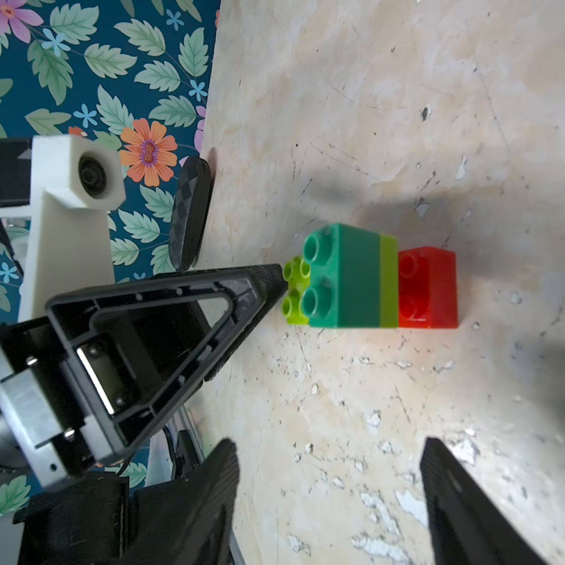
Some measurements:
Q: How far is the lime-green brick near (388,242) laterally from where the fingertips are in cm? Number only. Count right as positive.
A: +2.5
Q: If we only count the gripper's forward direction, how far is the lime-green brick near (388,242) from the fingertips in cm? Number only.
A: 4.7
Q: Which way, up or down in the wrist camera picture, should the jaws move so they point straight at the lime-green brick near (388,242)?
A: up
